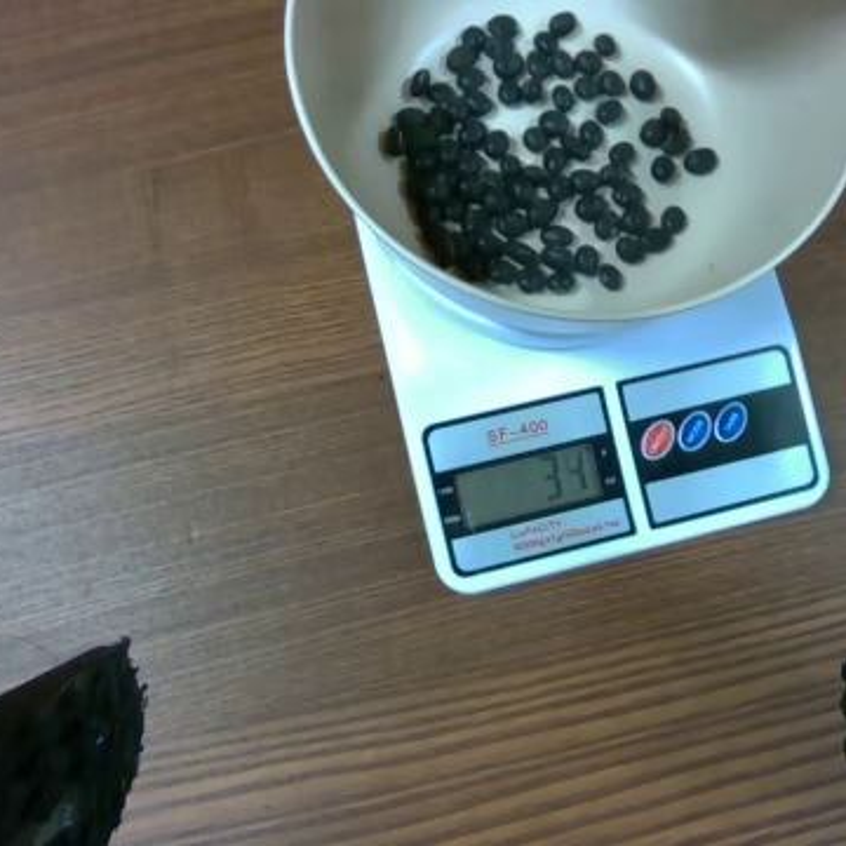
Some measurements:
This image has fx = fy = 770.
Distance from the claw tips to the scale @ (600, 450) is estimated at 18.8 cm.
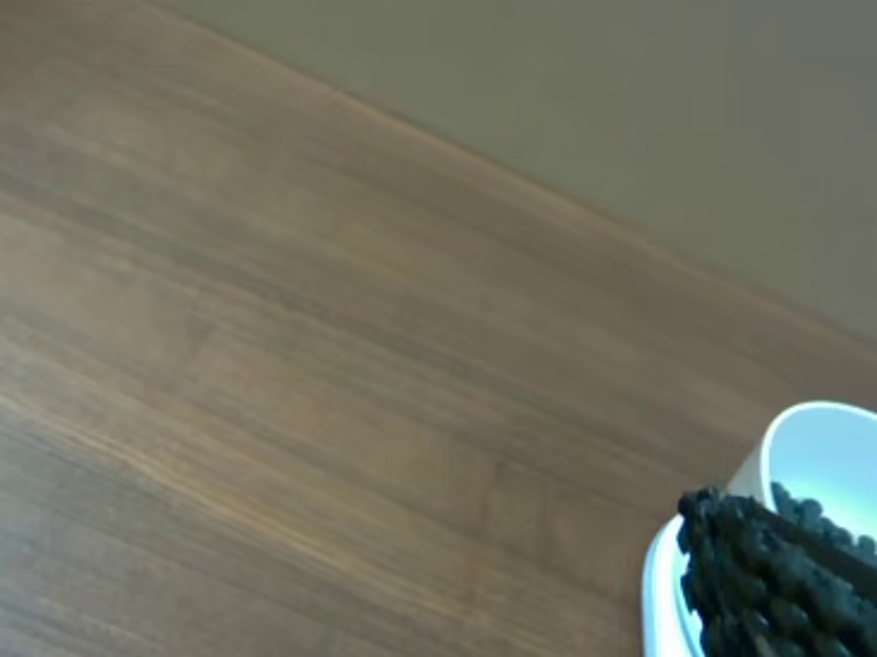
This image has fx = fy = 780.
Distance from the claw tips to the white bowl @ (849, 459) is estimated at 37.6 cm.
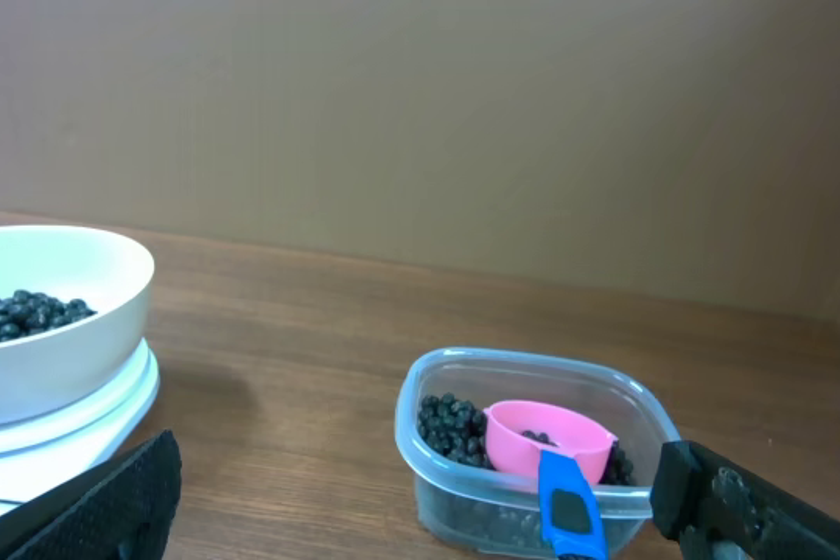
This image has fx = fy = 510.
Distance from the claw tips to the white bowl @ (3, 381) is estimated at 26.3 cm.
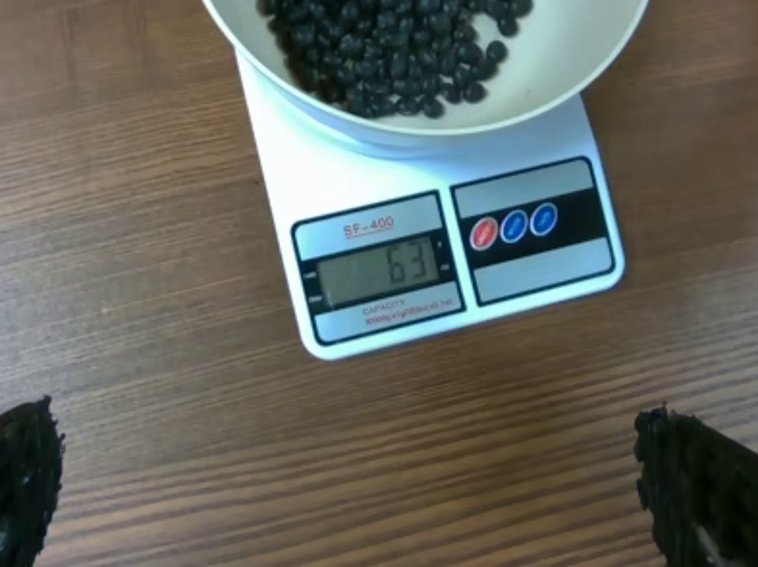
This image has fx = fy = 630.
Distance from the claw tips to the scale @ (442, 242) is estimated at 18.9 cm.
